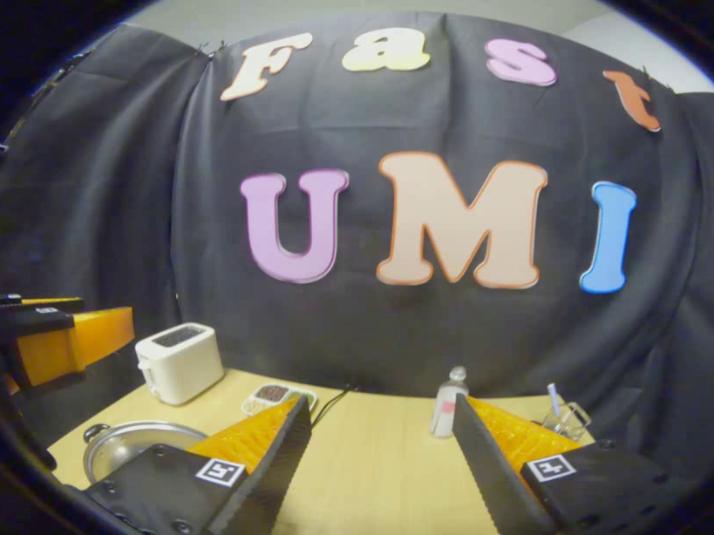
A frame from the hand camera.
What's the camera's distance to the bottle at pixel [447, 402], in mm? About 469mm
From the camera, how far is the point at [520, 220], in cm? About 54cm
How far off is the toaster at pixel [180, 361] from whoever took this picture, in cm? About 51cm
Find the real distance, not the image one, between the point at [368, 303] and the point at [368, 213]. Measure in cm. About 24cm
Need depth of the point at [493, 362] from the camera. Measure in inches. About 24in
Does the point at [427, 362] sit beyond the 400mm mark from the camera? Yes
